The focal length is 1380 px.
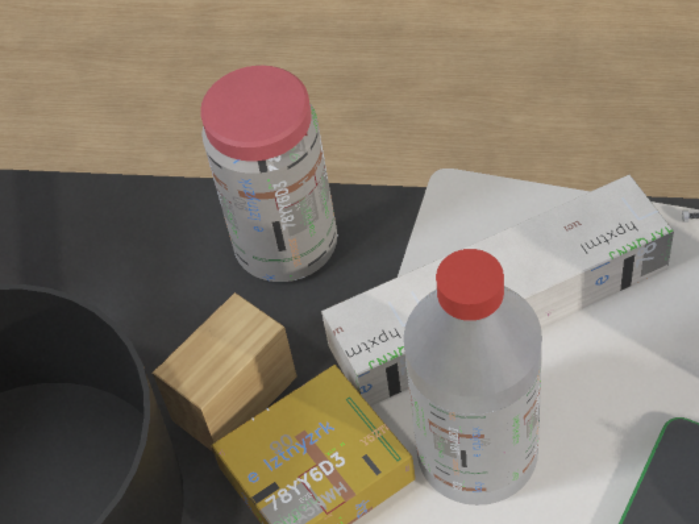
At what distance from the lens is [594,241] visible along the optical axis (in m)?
0.762

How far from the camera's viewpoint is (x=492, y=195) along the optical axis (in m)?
0.836

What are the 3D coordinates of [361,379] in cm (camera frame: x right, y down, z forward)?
(0.6, 6.3, 73.3)

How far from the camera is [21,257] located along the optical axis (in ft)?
2.770

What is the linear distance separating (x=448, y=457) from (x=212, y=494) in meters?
0.137

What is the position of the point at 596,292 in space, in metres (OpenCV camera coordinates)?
(0.140, 0.017, 0.776)

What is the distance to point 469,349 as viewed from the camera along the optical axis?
616 millimetres

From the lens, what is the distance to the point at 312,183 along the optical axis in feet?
2.472

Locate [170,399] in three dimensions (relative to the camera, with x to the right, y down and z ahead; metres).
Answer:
(-0.096, 0.074, 0.736)

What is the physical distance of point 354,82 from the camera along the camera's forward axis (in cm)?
172.0

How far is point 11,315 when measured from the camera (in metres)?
0.731

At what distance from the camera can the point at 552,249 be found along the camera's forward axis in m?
0.762

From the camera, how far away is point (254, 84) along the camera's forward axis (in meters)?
0.735
